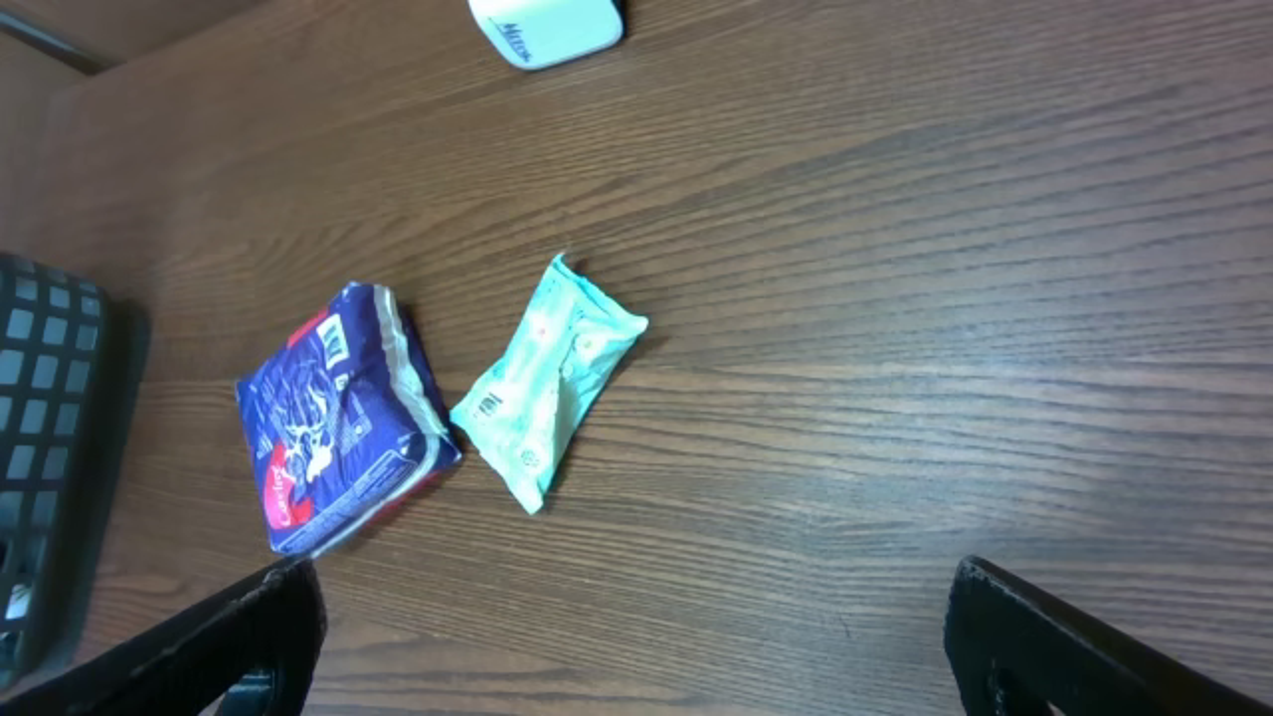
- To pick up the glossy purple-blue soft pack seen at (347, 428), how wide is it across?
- 12.7 centimetres
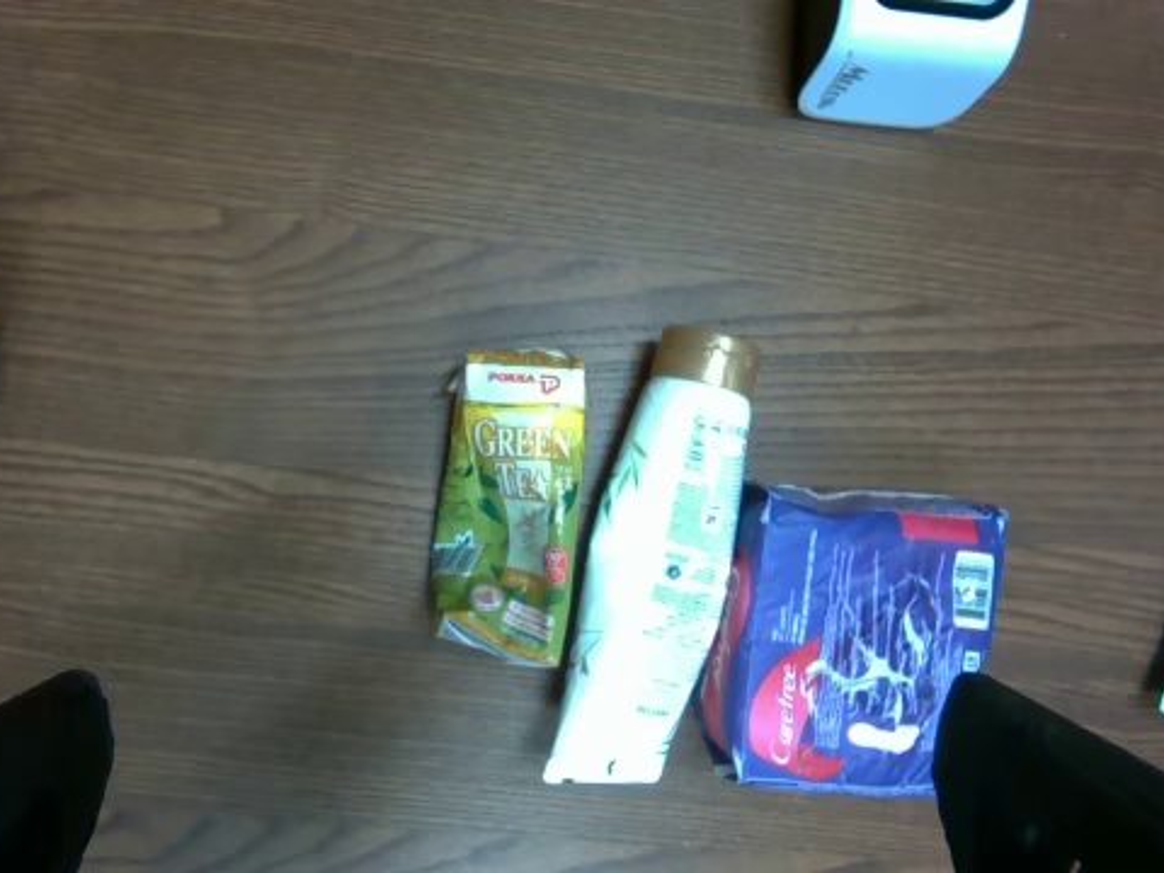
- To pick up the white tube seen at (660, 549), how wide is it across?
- 6.2 centimetres
